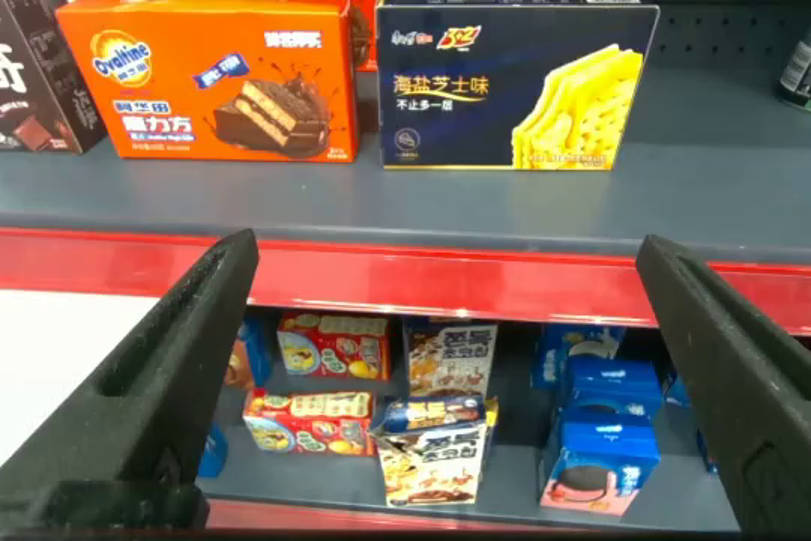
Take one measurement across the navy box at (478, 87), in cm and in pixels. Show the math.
True size ≈ 15.8 cm
Endpoints: (380, 87), (634, 87)
Apparent size = 634 − 380 = 254 px
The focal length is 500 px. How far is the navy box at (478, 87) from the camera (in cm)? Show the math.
Depth = focal length × true size / apparent size = 500 × 15.8 / 254 = 31.1 cm
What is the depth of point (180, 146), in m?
0.35
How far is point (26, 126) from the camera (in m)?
0.35
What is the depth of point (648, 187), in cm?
33.4
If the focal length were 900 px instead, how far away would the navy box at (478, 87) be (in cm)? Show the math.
Depth = focal length × true size / apparent size = 900 × 15.8 / 254 = 56.0 cm
